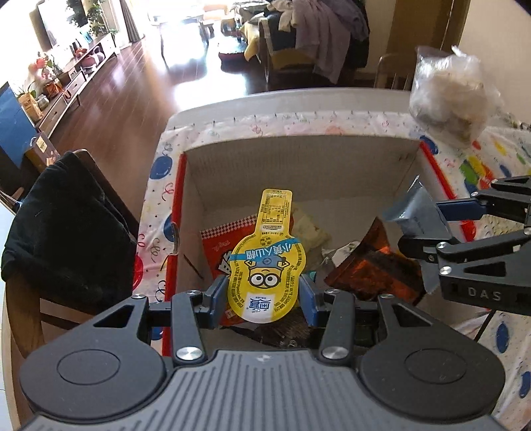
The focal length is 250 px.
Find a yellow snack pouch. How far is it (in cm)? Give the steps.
Pixel: (268, 261)
Endpoints: (234, 247), (305, 264)
Size in the image = sqrt((305 - 234)^2 + (264 - 247)^2) = 73 px
Actual size: about 5.0 cm
Distance = focal length * actual size / size in the image = 250 * 5.0 / 73 = 17.1 cm
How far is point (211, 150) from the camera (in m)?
0.25
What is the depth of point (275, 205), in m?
0.19
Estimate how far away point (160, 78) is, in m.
2.16
